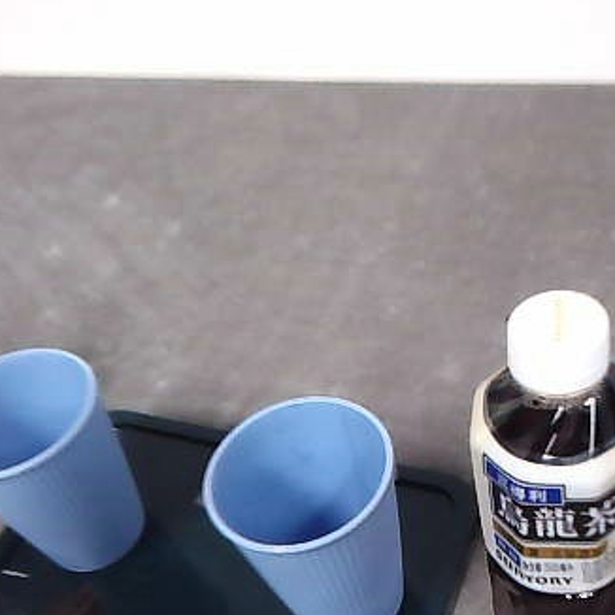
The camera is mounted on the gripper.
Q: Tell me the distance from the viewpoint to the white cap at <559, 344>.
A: 0.253 meters
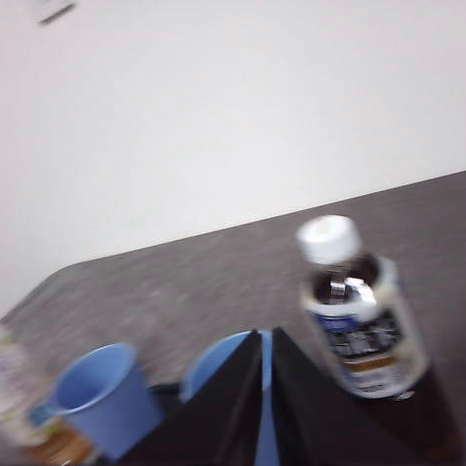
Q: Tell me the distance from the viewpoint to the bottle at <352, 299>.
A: 0.256 meters
